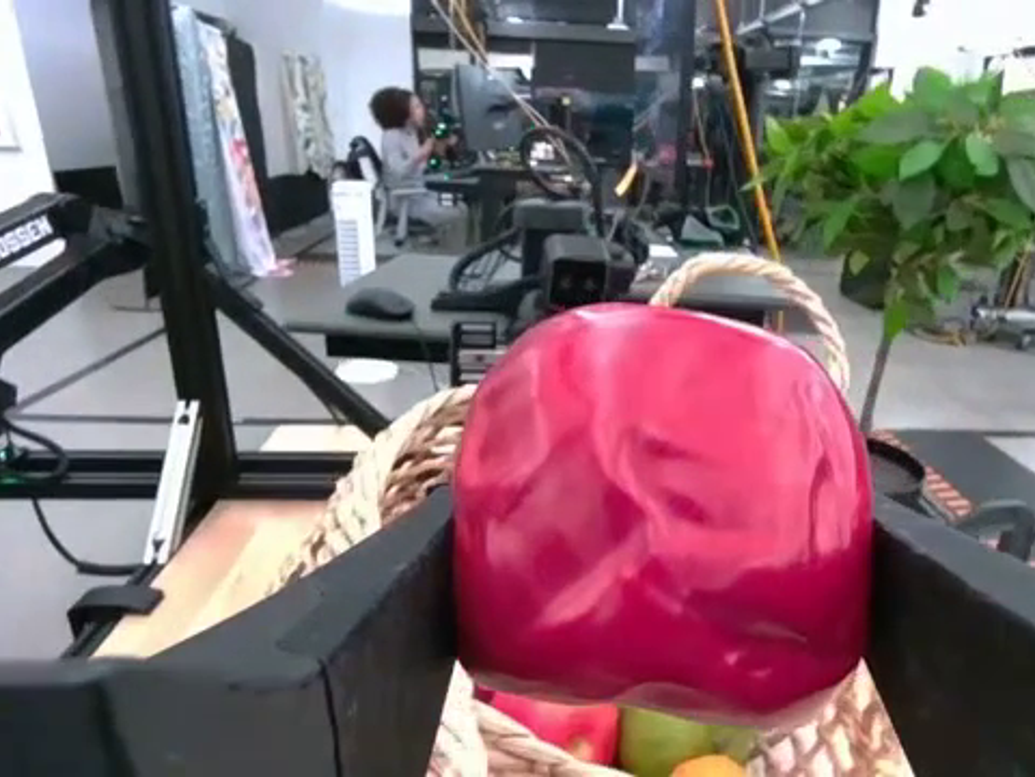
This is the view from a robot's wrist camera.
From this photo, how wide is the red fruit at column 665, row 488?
5.4 cm
